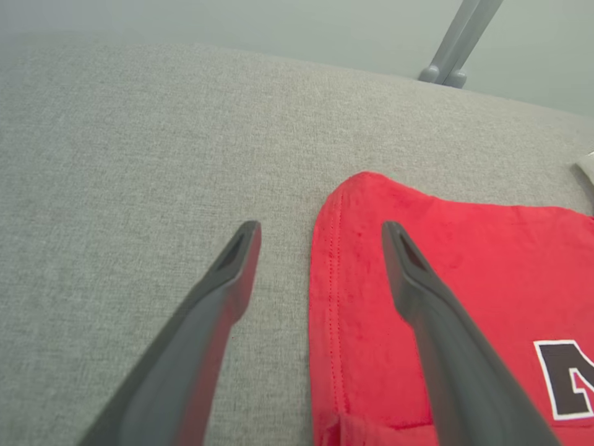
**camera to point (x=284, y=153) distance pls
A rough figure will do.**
I'd say 233 millimeters.

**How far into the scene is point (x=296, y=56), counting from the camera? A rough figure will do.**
602 millimeters.

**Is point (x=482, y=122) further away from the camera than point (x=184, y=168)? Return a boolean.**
true

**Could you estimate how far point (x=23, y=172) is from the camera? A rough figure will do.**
I'd estimate 200 millimeters.

